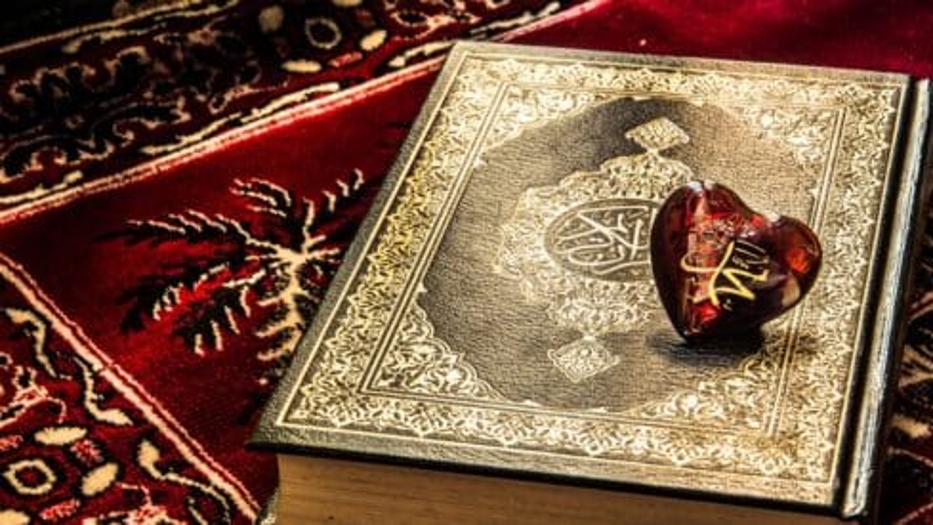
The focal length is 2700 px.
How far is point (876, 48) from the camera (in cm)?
80.6
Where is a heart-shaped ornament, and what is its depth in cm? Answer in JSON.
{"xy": [727, 262], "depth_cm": 58.9}
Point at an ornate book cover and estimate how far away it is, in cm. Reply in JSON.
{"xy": [575, 302], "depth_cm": 61.0}
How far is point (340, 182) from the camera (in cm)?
75.1
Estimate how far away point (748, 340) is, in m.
0.59
